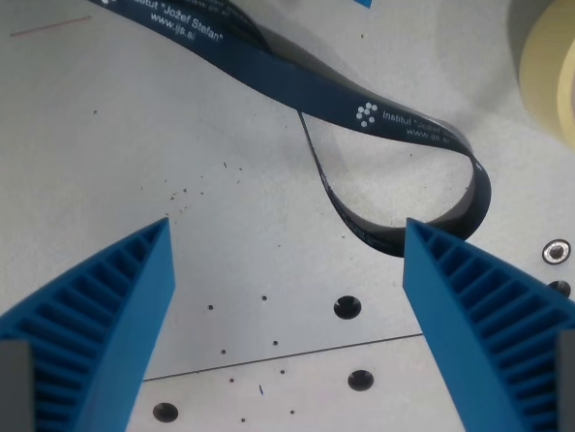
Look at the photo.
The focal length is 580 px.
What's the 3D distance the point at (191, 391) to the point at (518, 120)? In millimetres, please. approximately 277mm
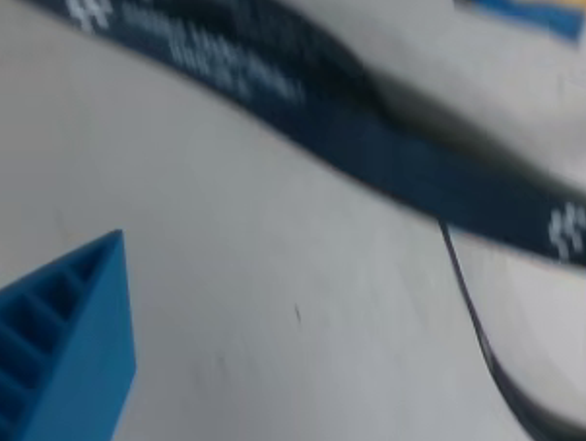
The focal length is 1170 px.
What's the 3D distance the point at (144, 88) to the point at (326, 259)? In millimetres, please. approximately 74mm
